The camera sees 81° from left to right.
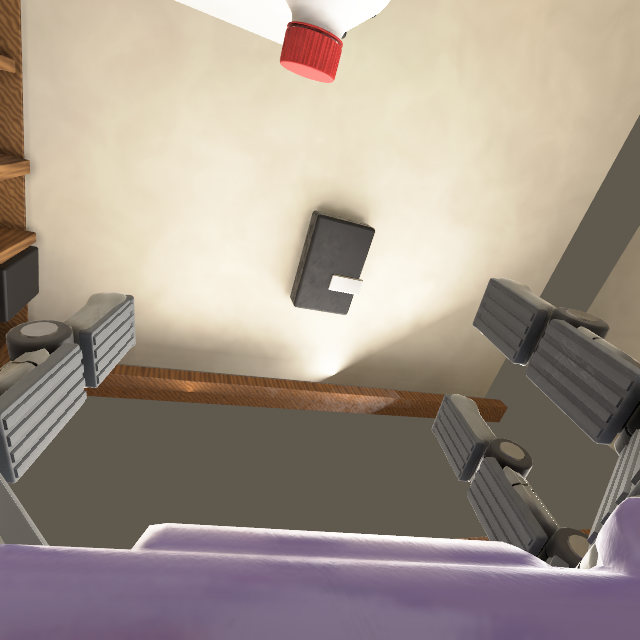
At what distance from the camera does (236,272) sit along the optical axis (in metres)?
2.14

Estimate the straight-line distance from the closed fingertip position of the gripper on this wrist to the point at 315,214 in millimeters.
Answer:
1954

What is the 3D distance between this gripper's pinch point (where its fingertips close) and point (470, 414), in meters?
0.07

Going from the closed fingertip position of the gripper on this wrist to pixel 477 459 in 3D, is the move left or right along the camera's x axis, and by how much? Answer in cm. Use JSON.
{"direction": "right", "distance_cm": 6.5}

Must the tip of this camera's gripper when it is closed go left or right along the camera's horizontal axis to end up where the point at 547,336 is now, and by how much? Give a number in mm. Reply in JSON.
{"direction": "right", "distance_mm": 72}

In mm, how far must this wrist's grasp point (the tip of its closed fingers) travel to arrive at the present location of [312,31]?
284

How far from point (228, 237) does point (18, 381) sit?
6.758 ft

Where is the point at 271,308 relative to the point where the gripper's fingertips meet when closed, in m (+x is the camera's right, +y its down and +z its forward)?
(-0.295, -0.080, 2.151)

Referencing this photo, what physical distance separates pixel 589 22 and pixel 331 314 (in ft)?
7.02

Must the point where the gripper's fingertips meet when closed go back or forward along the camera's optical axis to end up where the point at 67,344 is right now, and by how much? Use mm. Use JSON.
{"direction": "back", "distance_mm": 47}

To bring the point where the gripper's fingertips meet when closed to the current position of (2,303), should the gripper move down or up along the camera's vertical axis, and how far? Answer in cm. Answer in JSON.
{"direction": "up", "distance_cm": 7.7}

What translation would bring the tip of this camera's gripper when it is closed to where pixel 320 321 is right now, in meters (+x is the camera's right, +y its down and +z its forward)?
(0.009, 0.002, 2.280)

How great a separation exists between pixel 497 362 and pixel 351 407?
1475mm

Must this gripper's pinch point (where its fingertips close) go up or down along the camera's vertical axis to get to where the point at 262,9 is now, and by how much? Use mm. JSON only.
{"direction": "up", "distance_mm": 808}

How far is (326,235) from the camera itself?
2.01m

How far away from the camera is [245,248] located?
2092mm

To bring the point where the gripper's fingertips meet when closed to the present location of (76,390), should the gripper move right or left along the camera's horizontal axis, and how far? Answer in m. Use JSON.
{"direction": "left", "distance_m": 0.061}

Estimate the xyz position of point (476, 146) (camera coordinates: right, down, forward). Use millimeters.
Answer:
(913, -1012, 2162)

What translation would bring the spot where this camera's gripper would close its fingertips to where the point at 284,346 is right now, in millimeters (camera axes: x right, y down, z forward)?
(-228, 166, 2297)

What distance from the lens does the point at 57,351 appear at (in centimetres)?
9.6
